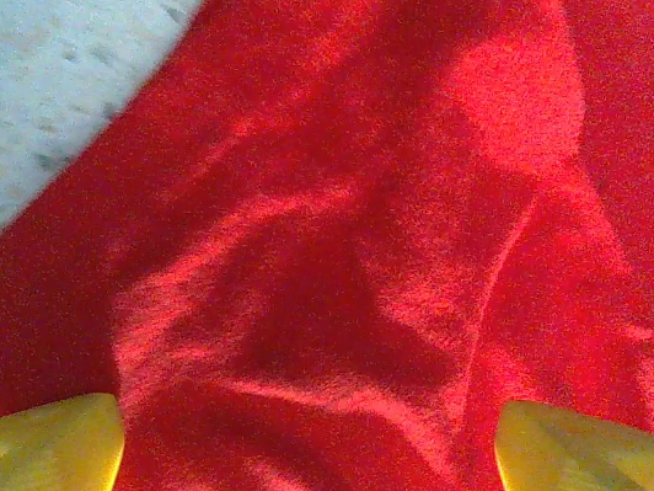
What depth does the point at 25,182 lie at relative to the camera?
88mm

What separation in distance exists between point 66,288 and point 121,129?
0.03 m

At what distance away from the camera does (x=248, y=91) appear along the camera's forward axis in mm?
101

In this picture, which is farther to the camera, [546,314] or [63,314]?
[546,314]

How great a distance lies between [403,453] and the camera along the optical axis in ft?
0.40

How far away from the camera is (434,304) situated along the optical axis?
11.9 cm

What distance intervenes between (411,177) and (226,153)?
1.74 inches

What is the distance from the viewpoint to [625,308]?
5.79 inches

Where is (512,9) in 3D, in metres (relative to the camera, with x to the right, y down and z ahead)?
(0.045, -0.058, 0.119)

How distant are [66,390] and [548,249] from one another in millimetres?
125

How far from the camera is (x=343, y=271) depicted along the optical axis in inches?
4.46

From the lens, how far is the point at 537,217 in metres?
0.13

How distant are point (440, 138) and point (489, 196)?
0.02 m

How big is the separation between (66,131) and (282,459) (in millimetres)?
85

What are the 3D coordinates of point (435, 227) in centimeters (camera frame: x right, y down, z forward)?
(2.7, -0.5, 11.9)

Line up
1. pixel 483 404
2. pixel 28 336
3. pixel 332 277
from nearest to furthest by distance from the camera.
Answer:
pixel 28 336 → pixel 332 277 → pixel 483 404

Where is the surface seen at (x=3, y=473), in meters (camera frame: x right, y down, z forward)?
(-0.044, 0.031, 0.061)

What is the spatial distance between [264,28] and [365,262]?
5.6 cm

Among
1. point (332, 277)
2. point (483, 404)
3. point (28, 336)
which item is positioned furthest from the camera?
point (483, 404)

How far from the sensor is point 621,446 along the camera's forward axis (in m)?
0.07

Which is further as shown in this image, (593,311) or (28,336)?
(593,311)

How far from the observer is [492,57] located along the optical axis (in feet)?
0.38

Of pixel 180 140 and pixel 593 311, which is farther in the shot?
pixel 593 311
